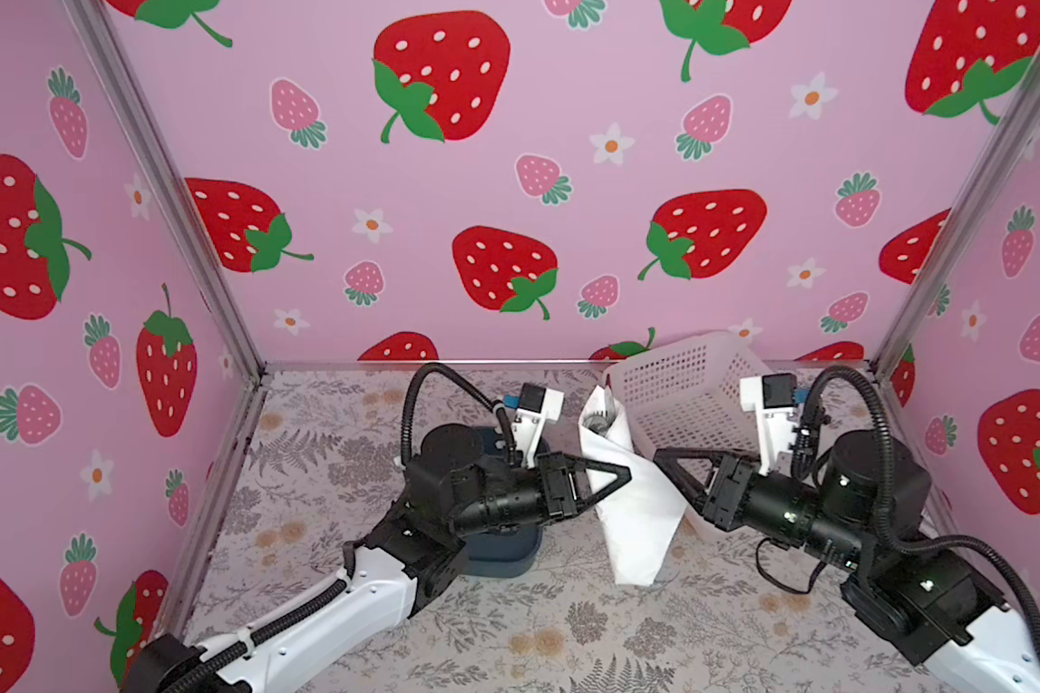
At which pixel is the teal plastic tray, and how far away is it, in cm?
(505, 552), 92.1 cm
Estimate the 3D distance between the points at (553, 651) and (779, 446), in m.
0.459
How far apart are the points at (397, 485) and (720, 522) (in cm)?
62.8
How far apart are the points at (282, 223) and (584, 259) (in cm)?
49.1
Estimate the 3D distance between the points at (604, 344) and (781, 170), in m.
0.418
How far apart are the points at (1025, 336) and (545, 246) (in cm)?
70.7
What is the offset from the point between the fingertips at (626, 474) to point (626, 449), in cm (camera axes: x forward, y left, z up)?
-0.5, 0.0, 2.7
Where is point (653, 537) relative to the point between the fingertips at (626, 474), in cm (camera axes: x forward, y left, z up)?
-1.8, -2.6, -6.4
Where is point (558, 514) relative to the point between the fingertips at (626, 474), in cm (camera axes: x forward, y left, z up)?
-6.7, 7.5, -3.4
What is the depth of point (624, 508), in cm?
69.5
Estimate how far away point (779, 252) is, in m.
1.107
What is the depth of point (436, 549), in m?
0.613
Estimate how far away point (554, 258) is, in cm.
110.9
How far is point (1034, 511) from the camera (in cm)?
90.9
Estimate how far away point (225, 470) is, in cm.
114.6
